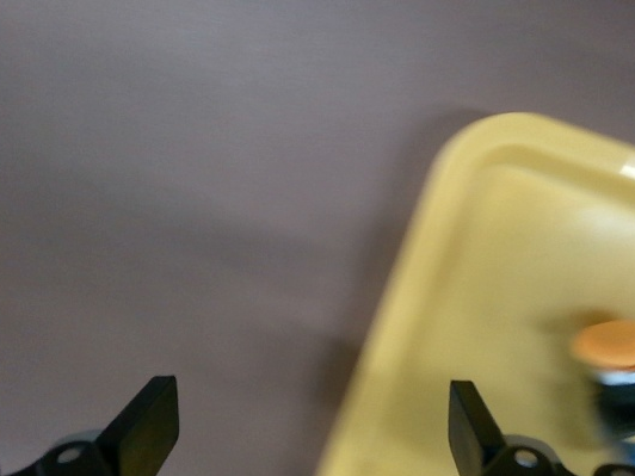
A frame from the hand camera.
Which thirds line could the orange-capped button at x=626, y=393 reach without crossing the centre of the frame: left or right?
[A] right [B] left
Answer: A
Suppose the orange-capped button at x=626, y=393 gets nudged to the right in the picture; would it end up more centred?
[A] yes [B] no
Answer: B
